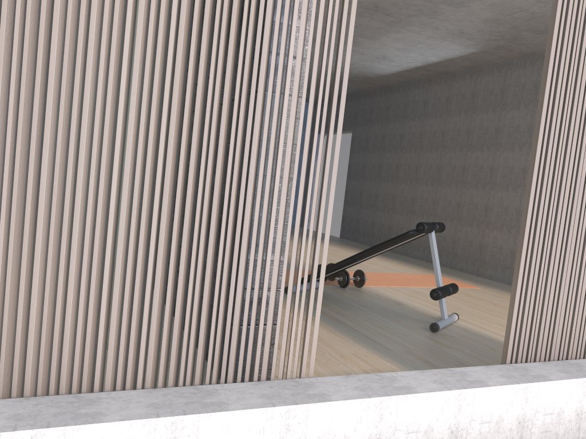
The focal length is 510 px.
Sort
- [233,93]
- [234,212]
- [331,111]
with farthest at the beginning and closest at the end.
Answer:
[233,93], [331,111], [234,212]

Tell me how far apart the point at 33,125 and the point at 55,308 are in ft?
1.66

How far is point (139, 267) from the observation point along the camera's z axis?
1.47 m

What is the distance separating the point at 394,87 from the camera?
28.0 feet

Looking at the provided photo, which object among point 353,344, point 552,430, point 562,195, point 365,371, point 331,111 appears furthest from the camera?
point 353,344

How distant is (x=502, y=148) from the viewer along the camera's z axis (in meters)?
6.35

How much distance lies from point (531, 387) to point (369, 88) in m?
7.71

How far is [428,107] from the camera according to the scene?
7693mm

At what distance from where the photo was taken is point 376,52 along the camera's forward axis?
6.71 m

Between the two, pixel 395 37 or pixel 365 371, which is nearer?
pixel 365 371

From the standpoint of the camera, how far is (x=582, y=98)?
2173 mm

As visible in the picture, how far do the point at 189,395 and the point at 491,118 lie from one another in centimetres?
611

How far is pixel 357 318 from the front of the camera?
3.68 metres

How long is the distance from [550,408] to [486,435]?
332 millimetres

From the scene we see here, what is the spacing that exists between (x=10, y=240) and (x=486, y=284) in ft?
18.2

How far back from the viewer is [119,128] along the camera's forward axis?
1.41 metres

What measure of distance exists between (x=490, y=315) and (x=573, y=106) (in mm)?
2532

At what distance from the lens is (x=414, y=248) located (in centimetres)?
776

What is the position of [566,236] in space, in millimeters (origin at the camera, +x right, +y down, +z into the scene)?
(1216, 78, 2254)

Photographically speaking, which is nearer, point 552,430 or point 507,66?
point 552,430

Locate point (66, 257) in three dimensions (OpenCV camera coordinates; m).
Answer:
(-0.62, 0.10, 1.39)

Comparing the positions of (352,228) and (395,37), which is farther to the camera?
(352,228)

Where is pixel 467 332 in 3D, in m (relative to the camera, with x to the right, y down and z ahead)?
(1.25, 0.81, 3.63)
